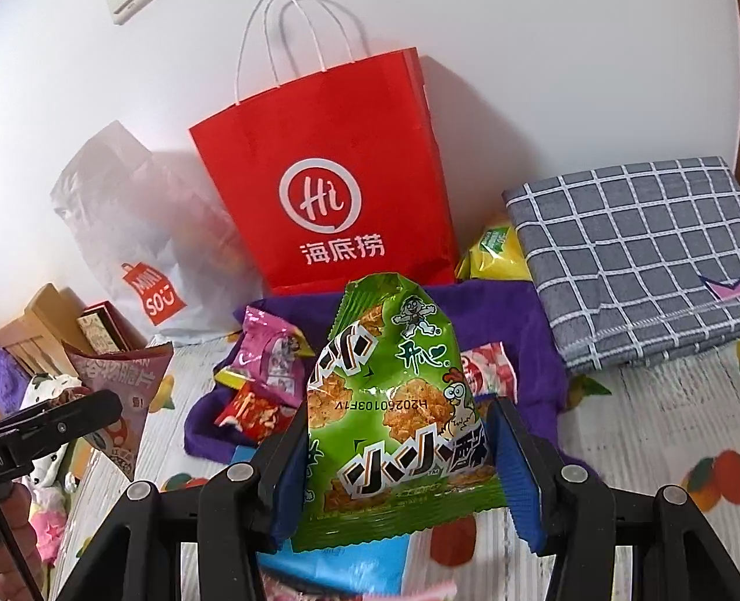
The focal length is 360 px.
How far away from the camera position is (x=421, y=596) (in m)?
0.149

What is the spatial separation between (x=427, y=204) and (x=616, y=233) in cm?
21.0

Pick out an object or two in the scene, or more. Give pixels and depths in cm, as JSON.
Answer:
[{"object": "fruit-print bedcover", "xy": [662, 439], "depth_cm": 20.1}, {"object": "green snack packet", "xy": [394, 411], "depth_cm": 9.0}, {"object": "folded grey checked cloth", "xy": [651, 260], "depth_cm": 29.1}, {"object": "yellow packet", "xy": [493, 253], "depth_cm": 36.8}, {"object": "red paper bag", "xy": [330, 188], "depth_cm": 32.9}]

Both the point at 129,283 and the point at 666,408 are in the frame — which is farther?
the point at 129,283

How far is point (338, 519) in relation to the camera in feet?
0.280

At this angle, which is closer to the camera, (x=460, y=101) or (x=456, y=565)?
(x=456, y=565)

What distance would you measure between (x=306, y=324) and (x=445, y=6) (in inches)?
15.68

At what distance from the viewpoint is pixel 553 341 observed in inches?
11.13

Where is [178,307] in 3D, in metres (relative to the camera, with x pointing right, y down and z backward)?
(-0.253, 0.007, -0.424)

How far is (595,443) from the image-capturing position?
0.741 ft

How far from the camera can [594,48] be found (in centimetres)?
26.7

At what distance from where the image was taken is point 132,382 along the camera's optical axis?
0.167 meters

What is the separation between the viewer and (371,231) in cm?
35.5

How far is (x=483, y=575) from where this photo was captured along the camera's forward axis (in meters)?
0.184

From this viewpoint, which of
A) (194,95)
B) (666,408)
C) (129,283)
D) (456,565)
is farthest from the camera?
(129,283)

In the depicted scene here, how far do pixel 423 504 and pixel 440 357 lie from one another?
0.139ft

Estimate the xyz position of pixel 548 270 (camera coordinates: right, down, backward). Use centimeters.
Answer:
(17.0, -3.0, -31.3)

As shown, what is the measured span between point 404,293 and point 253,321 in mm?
313
